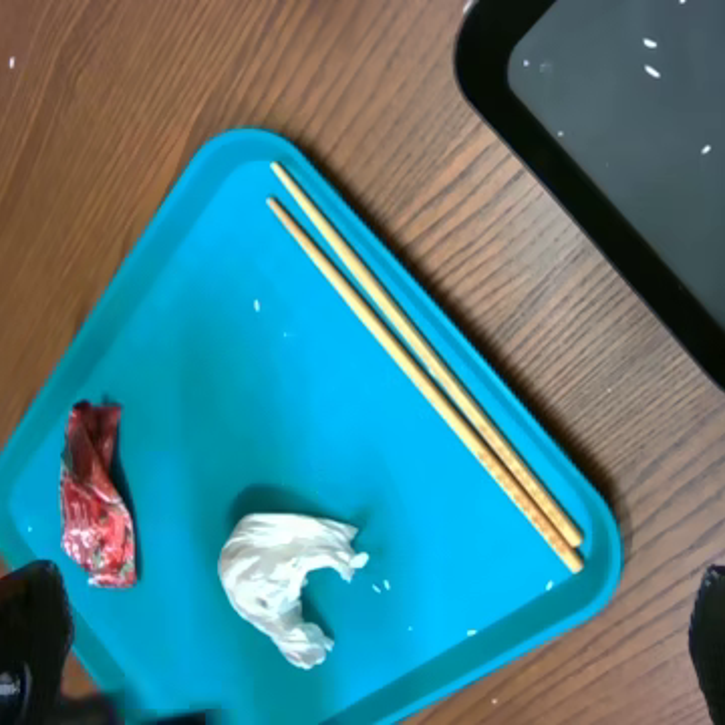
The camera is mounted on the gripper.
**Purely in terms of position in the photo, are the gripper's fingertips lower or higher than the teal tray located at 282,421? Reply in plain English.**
In the photo, the gripper's fingertips appear lower than the teal tray located at 282,421.

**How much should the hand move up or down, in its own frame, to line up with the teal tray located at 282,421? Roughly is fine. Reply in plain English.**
The gripper should go 12 centimetres down.

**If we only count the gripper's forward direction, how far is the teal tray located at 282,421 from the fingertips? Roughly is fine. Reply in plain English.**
Still 26 centimetres.

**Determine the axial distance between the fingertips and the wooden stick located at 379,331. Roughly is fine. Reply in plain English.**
24 centimetres.

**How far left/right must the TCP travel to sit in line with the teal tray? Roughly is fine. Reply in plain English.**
That's 6 centimetres to the left.

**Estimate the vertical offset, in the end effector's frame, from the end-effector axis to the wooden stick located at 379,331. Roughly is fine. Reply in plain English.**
Move the gripper 5 centimetres down.

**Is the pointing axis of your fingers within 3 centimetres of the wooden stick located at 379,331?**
no

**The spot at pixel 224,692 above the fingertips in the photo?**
No.

